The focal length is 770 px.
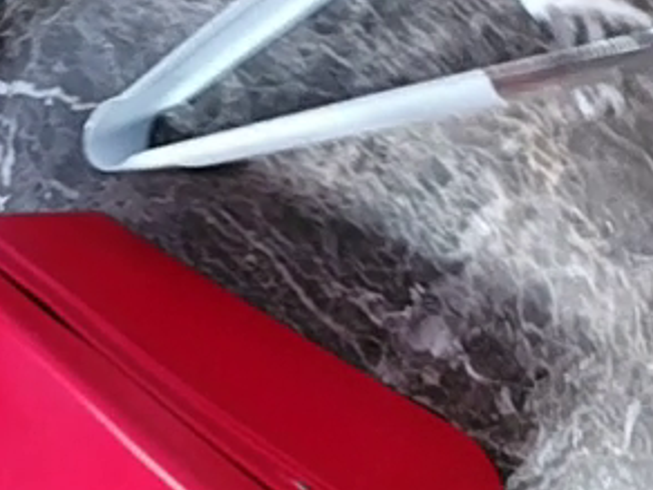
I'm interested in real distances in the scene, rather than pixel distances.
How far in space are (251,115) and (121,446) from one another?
0.343 feet

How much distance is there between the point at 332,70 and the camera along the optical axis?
19.9 cm

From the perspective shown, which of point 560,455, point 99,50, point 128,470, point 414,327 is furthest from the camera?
point 99,50

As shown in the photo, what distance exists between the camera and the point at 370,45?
192 millimetres

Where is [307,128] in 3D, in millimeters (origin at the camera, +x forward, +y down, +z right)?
(173, -26, -4)

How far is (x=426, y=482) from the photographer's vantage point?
15.9 cm

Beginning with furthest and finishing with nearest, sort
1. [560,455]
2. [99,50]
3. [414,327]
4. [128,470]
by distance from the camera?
[99,50]
[414,327]
[560,455]
[128,470]

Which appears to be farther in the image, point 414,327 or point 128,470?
point 414,327

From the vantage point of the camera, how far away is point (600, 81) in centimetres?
15.9

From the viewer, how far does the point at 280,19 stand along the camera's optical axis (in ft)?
0.653

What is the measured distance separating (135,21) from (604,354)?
0.583 ft

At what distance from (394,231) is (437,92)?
0.162ft

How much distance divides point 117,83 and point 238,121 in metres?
0.057

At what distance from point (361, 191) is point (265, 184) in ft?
0.104

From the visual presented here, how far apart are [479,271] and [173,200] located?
0.337 feet

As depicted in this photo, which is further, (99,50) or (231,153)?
(99,50)

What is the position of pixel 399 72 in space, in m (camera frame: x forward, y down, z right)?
(0.187, -0.042, 0.019)

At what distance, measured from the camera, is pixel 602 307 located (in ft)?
0.533

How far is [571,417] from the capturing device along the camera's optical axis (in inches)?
6.60

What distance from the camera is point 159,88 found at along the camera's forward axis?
0.682 feet

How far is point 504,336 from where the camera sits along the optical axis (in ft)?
0.578

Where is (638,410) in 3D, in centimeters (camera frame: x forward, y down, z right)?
(15.9, 3.7, 7.0)

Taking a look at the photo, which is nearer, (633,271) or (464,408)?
(633,271)
